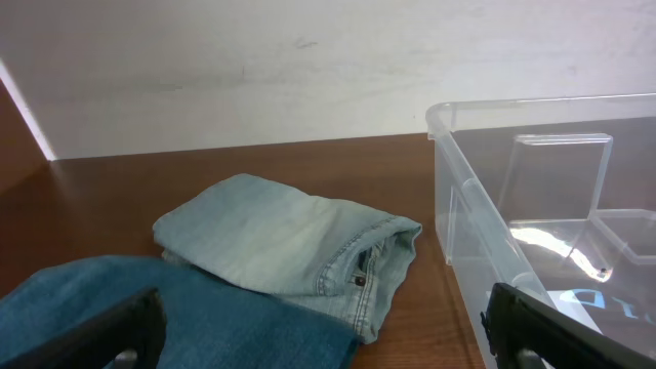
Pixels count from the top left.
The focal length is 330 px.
Query: camera to pixel 258,325 distance pls
[cm] Number only.
Result: 23.4
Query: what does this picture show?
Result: it shows a light blue piece of denim and a darker blue piece of fabric on a brown wooden surface, next to a clear plastic container, with black gripper fingers at the bottom edge.
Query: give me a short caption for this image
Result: folded blue fabric beside a clear plastic bin on a dark wooden surface.
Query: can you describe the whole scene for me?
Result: two pieces of blue fabric, one light denim and one darker, lie on a dark brown wooden surface in front of a whitish wall. a clear, empty-looking plastic container stands on the right. two black gripper fingers poke in at the bottom left and bottom right.
